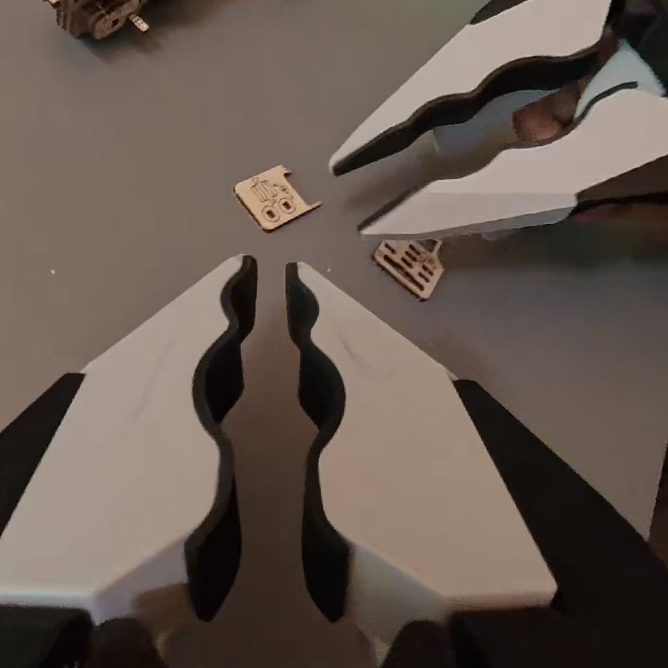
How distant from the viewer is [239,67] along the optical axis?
0.250 metres

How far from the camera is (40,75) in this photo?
0.651 feet

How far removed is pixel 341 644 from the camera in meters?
0.170

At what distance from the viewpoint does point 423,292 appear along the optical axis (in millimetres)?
241

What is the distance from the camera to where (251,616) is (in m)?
0.160

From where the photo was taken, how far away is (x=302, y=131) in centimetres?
25.1

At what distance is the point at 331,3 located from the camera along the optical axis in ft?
0.990

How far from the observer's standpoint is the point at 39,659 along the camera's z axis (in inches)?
2.21

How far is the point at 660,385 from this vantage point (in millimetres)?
297
